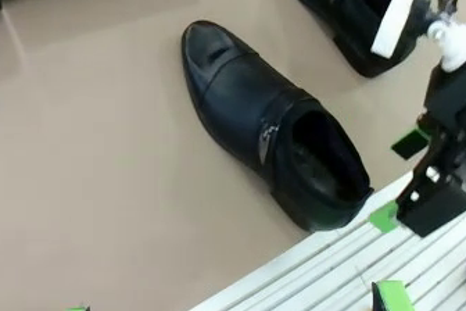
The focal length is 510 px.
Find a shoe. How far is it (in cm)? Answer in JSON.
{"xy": [264, 120], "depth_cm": 49.3}
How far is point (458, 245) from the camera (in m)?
0.779
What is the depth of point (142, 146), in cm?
52.4
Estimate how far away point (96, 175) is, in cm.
50.1
